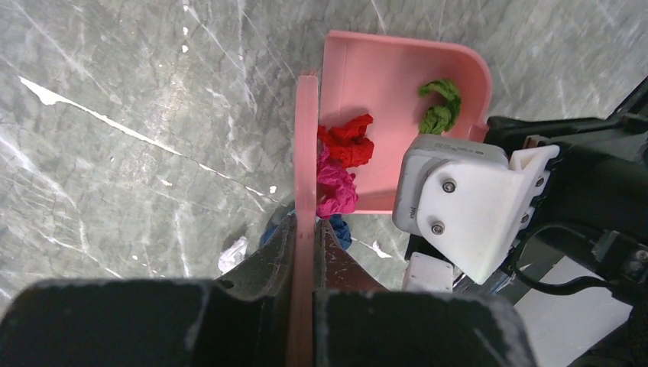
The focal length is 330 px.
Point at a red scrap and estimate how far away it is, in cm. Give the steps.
Pixel: (349, 145)
Opposite edges: (344, 125), (355, 166)
Apparent span = √((355 - 344)² + (166 - 125)²) = 42 px
Real span ≈ 3.4 cm
Depth = focal length × real span / apparent span = 330 × 3.4 / 42 = 26.7 cm
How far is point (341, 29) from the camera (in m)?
0.232
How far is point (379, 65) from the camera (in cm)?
25.0
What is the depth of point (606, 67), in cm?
30.5
